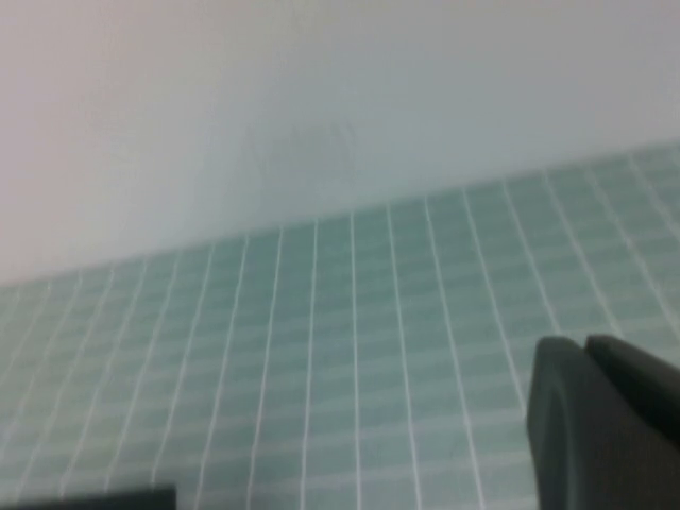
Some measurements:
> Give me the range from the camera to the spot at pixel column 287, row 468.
523 millimetres
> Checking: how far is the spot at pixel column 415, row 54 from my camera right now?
634 millimetres
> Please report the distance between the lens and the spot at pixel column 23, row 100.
670 millimetres
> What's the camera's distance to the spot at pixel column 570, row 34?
619 millimetres
